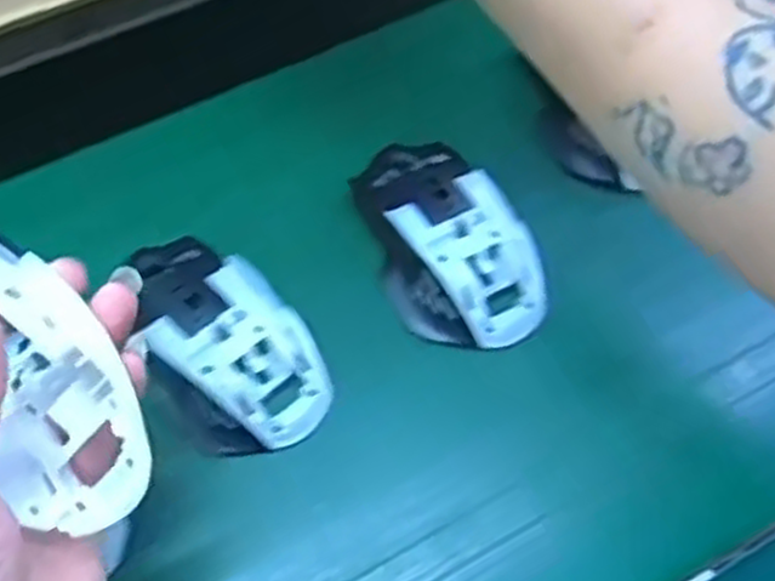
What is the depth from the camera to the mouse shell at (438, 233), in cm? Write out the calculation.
Opposite edges: (417, 144), (497, 350)
Actual span across the view ≈ 10.6 cm
Span in the image = √((497 - 417)² + (350 - 144)²) = 221 px
Focal length ≈ 900 px
Depth = focal length × actual span / span in the image = 900 × 10.6 / 221 = 43.2 cm
